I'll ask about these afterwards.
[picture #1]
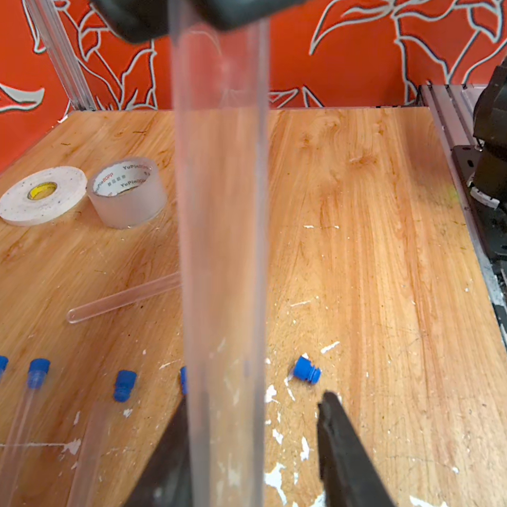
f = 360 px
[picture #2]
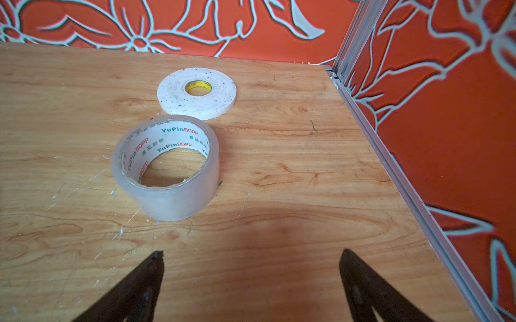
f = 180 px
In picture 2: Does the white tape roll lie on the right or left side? left
